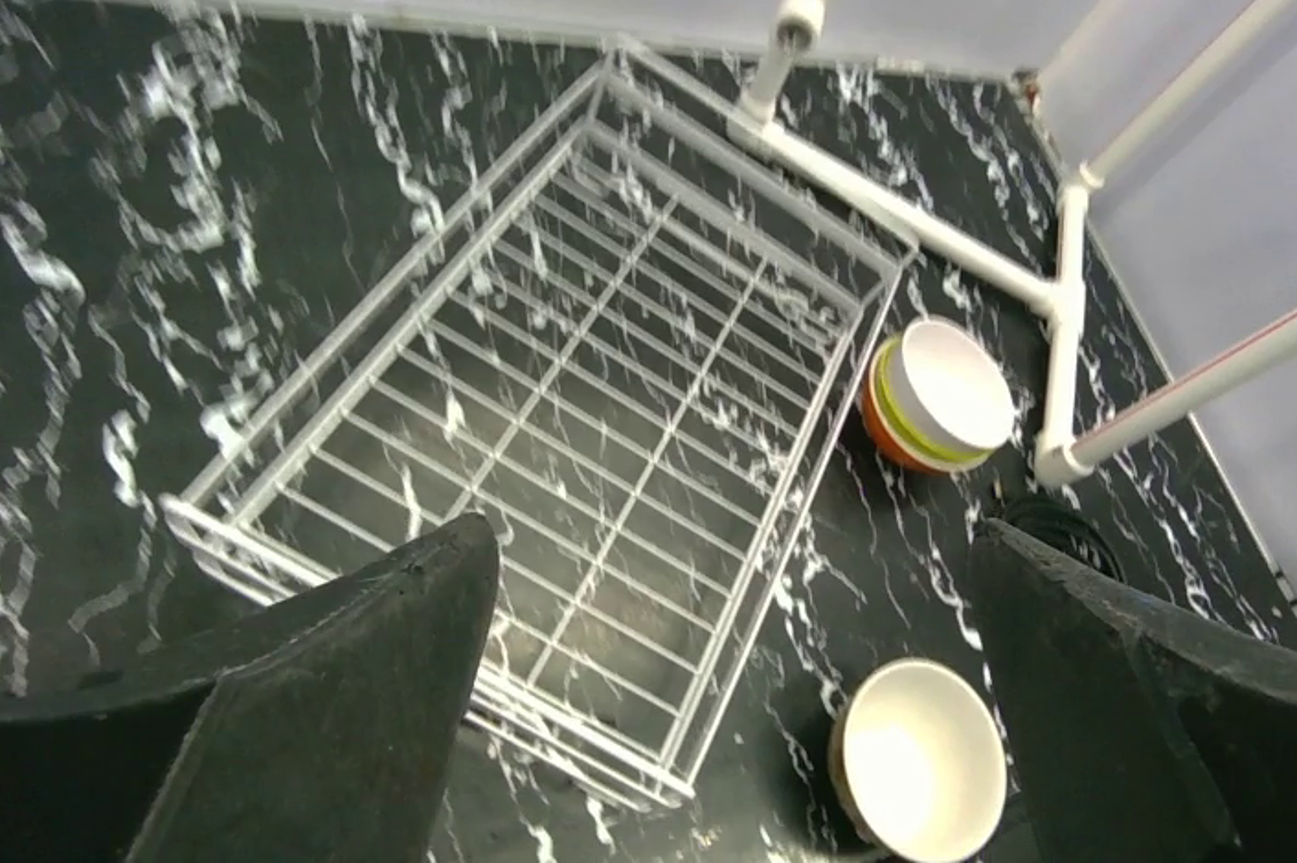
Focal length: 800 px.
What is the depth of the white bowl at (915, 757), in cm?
48.1
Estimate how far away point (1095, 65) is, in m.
0.936
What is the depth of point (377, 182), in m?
0.570
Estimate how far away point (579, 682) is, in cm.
48.0
